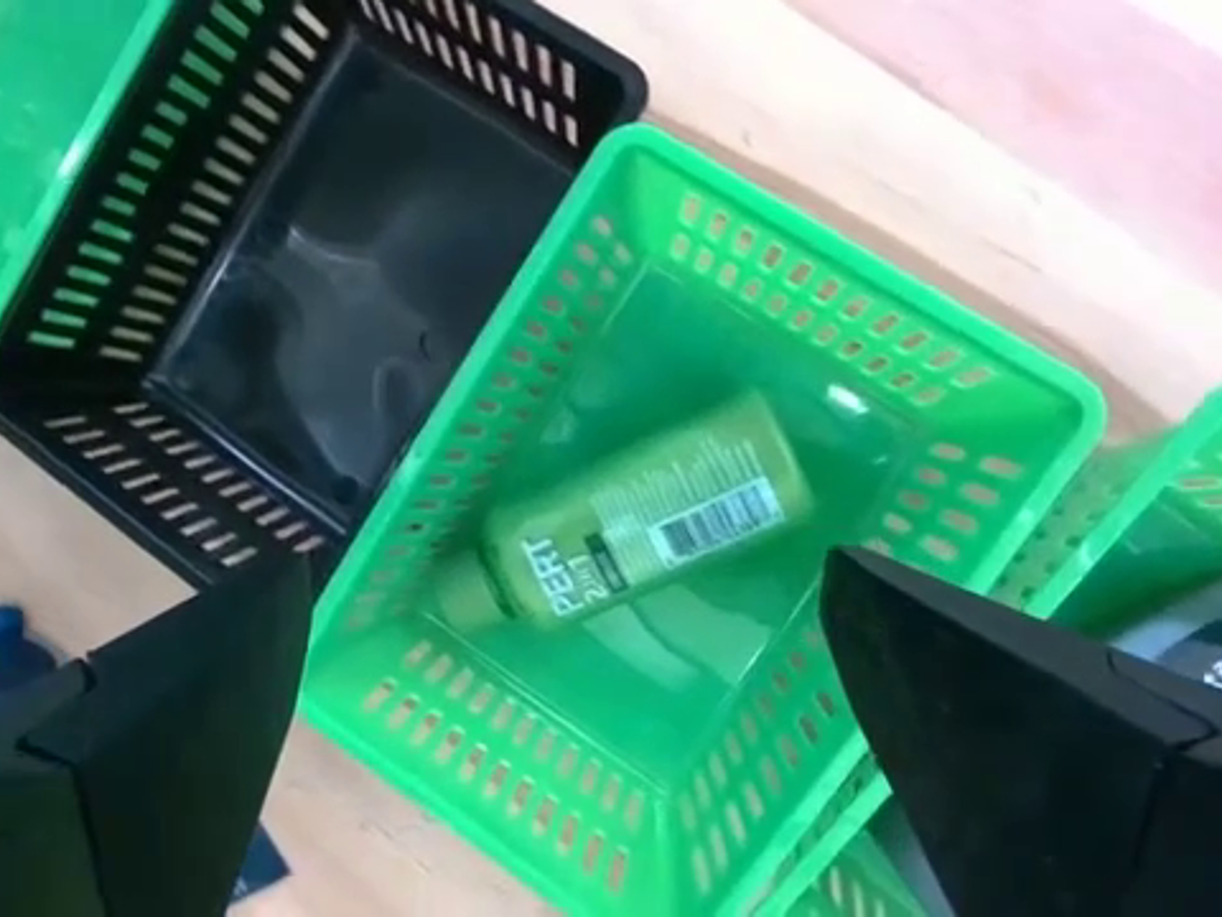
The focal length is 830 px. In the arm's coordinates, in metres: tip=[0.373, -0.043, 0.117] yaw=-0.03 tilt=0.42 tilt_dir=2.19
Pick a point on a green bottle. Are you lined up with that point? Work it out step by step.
Green bottle: pixel (640, 546)
Where the gripper would land: (655, 522)
Gap right in the image ≈ -0.004 m
Gap up in the image ≈ -0.006 m
Image right, in the arm's axes = (cos(yaw), sin(yaw)) = (cos(-0.03), sin(-0.03)) = (1.000, -0.030)
Image up, in the arm's axes = (-sin(yaw), cos(yaw)) = (0.030, 1.000)
Move = gap right × image right + gap up × image up = -0.004 × (1.000, -0.030) + (-0.006) × (0.030, 1.000) = (-0.004, -0.006) m
New position = tip + move = (0.373, -0.043) + (-0.004, -0.006) = (0.369, -0.049) m
Distance to move = √((-0.004)² + (-0.006)²) = 0.007 m
Lined up (within 0.02 m)? 0.007 < 0.02, so yes
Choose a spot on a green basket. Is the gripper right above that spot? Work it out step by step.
Green basket: pixel (971, 411)
Where the gripper would land: (655, 522)
Gap right in the image ≈ 0.070 m
Gap up in the image ≈ 0.027 m
Image right, in the arm's axes = (cos(yaw), sin(yaw)) = (cos(-0.03), sin(-0.03)) = (1.000, -0.030)
Image up, in the arm's axes = (-sin(yaw), cos(yaw)) = (0.030, 1.000)
Move = gap right × image right + gap up × image up = 0.070 × (1.000, -0.030) + 0.027 × (0.030, 1.000) = (0.071, 0.025) m
New position = tip + move = (0.373, -0.043) + (0.071, 0.025) = (0.444, -0.018) m
Distance to move = √(0.071² + 0.025²) = 0.075 m
Lined up (within 0.02 m)? 0.075 ≥ 0.02, so no
